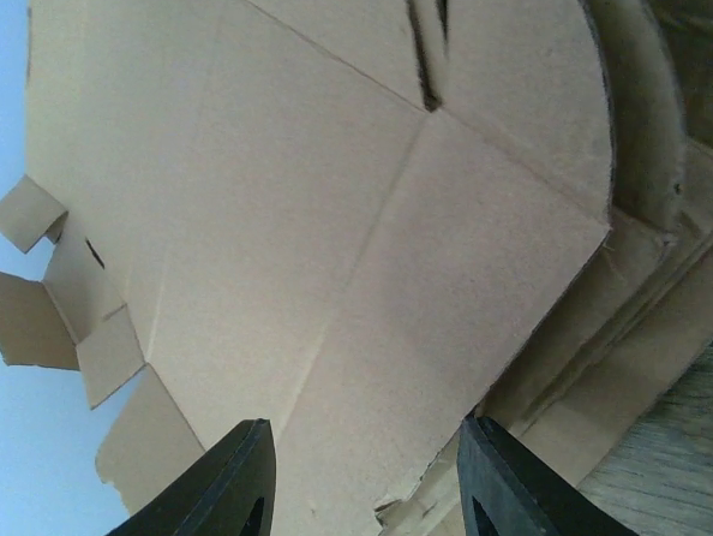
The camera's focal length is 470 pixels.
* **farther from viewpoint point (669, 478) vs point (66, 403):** point (66, 403)
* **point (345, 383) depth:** 13.1 cm
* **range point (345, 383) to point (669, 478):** 7.8 cm
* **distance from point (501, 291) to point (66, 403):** 40.1 cm
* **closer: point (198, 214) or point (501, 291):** point (501, 291)
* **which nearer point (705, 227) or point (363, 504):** point (705, 227)
